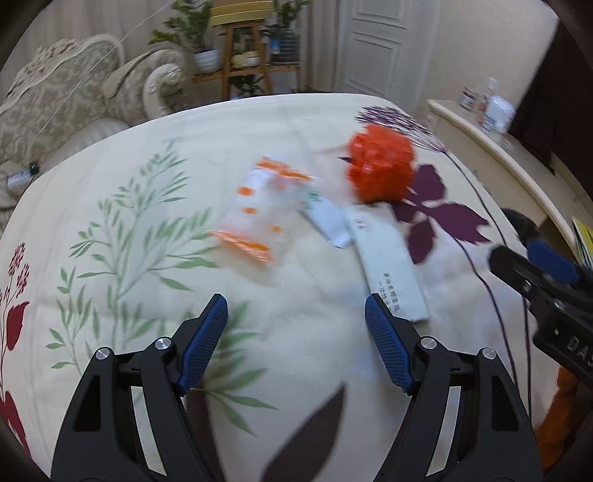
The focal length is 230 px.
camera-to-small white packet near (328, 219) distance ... 150 millimetres
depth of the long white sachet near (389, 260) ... 136 millimetres
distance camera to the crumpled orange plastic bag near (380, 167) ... 139 millimetres
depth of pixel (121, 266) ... 127 millimetres
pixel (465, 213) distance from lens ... 161 millimetres
